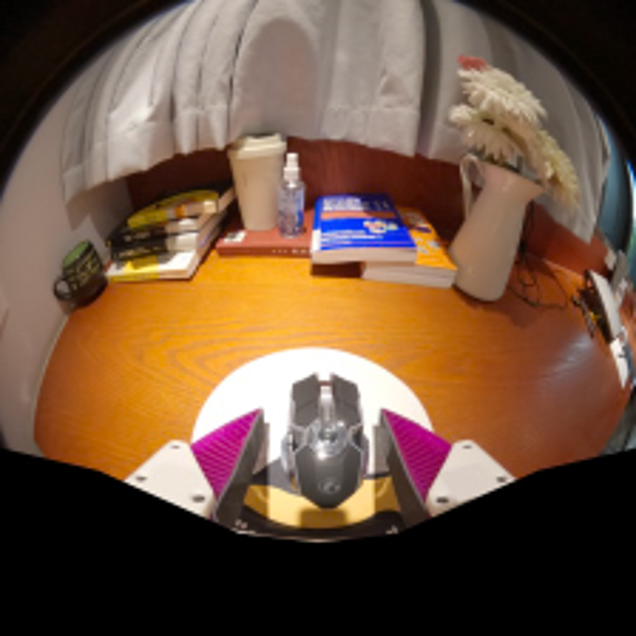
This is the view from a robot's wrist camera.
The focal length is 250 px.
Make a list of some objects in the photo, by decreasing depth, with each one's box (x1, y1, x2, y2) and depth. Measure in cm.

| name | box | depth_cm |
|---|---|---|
| red book | [216, 210, 312, 258] | 38.6 |
| blue book | [309, 193, 417, 264] | 36.4 |
| yellow book | [128, 182, 233, 227] | 34.1 |
| yellow book | [363, 207, 457, 287] | 33.5 |
| clear spray bottle | [278, 153, 307, 238] | 33.4 |
| beige travel cup | [227, 133, 287, 230] | 30.5 |
| white pitcher vase | [449, 153, 542, 301] | 30.2 |
| white round mouse pad | [190, 346, 432, 474] | 23.9 |

